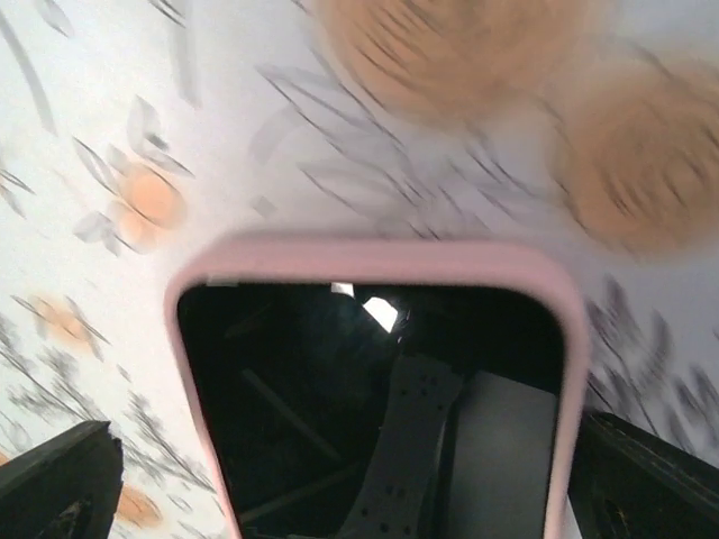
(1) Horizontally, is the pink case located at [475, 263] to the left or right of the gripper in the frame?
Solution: right
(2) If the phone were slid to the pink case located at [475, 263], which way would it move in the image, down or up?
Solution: up
